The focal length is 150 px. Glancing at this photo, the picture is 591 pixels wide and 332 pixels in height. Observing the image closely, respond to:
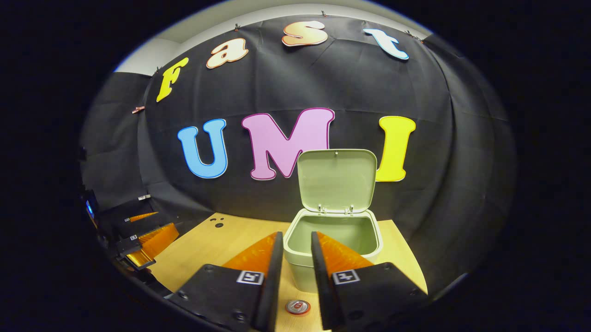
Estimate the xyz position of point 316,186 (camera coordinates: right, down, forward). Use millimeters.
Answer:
(52, 43, 368)

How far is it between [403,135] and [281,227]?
730 mm

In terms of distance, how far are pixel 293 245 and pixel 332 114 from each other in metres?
0.458

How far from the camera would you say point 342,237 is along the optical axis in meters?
0.423

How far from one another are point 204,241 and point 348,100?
37.06 inches

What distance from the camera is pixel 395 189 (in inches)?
20.78

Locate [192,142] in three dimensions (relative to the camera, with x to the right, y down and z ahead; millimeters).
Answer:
(-487, -153, 565)

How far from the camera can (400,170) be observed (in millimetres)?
486

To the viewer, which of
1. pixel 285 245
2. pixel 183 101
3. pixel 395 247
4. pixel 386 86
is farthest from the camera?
pixel 183 101

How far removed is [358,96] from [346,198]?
15.08 inches

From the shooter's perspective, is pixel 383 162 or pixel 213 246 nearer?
pixel 383 162

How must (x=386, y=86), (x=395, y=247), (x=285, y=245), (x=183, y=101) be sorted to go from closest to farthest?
(x=285, y=245)
(x=386, y=86)
(x=395, y=247)
(x=183, y=101)

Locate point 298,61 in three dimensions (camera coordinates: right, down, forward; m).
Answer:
(0.010, -0.453, 0.399)

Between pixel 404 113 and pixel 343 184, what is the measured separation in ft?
1.313

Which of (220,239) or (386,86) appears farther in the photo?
(220,239)

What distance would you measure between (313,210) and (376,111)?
42.8cm

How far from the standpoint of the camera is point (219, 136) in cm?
54.8

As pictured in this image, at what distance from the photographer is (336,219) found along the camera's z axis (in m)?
0.383

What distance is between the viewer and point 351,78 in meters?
0.394

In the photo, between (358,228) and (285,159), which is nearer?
(358,228)

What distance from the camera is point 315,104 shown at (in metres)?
0.457

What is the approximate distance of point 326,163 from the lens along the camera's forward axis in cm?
33.8

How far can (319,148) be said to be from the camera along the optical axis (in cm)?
51.4
